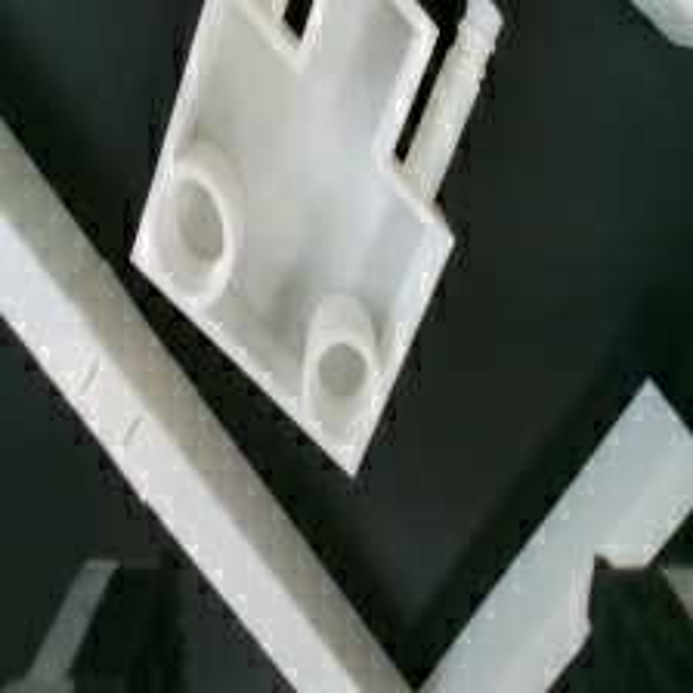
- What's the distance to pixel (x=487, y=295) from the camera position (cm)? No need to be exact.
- 22 cm
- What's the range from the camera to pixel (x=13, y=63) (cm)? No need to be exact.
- 20 cm
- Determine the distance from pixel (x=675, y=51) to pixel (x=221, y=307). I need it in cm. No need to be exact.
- 20 cm
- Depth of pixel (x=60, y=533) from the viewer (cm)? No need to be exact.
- 24 cm
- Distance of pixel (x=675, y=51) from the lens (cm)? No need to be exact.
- 20 cm
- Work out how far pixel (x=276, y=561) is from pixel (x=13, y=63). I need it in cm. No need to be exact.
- 16 cm
